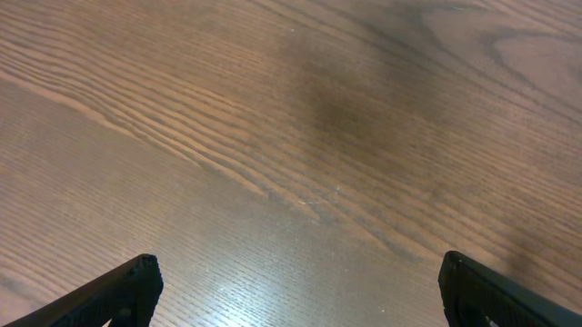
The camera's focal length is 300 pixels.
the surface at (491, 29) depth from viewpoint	0.32 m
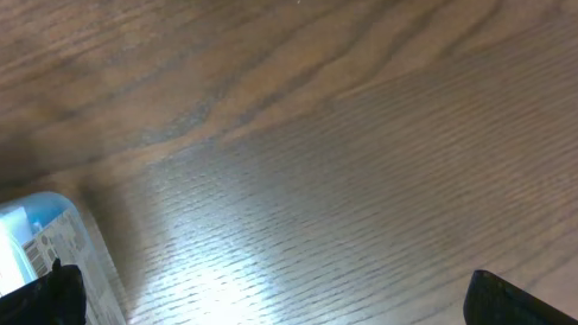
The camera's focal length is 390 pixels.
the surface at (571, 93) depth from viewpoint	0.25 m
